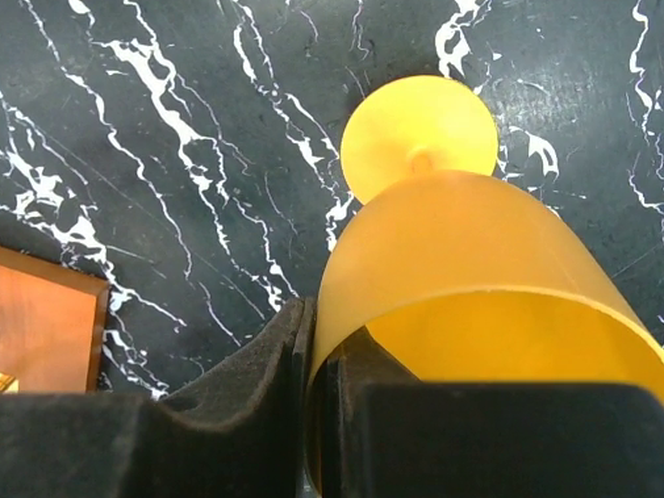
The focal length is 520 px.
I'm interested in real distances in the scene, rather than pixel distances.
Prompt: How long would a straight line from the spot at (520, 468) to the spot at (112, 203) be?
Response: approx. 319 mm

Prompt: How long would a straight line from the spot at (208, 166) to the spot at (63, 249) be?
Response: approx. 117 mm

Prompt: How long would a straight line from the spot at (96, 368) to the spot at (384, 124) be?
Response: approx. 271 mm

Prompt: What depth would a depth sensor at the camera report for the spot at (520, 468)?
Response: approx. 30 mm

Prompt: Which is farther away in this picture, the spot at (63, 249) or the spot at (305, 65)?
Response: the spot at (63, 249)

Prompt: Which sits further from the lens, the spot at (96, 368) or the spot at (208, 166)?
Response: the spot at (96, 368)

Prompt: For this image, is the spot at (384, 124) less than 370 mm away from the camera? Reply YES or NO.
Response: YES

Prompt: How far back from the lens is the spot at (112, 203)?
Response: approx. 312 mm

